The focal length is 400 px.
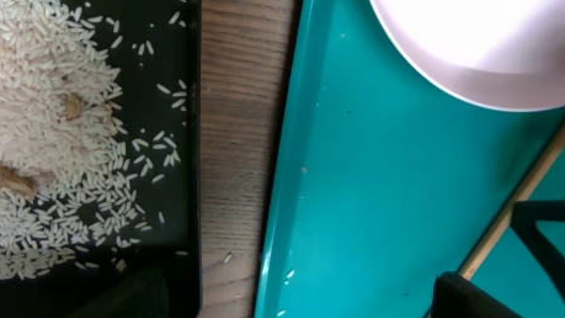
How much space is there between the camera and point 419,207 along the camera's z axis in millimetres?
230

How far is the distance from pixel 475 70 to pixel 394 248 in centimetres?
11.1

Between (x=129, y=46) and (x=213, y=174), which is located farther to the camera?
(x=213, y=174)

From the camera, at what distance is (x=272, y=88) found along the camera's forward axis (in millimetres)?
200

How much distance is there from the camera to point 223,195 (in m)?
0.218

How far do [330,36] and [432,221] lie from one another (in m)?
0.124

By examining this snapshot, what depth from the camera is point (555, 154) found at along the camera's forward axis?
0.219m

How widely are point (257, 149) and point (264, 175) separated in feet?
0.050

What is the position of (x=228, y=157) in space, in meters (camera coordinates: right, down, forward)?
(-0.028, -0.001, 0.211)

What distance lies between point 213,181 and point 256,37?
0.078 meters

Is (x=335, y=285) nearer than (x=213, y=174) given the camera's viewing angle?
No

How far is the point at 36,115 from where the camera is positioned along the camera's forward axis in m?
0.187

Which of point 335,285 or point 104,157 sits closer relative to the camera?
point 104,157

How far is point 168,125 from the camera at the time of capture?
0.198 metres

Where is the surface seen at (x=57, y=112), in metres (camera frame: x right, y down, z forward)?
(-0.104, -0.021, 0.188)

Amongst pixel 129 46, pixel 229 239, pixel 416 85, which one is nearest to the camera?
pixel 129 46

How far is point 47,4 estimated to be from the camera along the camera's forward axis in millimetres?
172

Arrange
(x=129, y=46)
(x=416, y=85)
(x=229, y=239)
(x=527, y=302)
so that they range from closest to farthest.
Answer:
(x=129, y=46) < (x=416, y=85) < (x=229, y=239) < (x=527, y=302)

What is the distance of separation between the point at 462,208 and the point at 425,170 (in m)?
0.037

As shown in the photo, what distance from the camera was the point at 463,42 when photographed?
0.193 meters

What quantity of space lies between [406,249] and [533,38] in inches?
5.32

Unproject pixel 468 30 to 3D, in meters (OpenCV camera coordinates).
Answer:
(0.092, -0.064, 0.191)

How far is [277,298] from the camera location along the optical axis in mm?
242
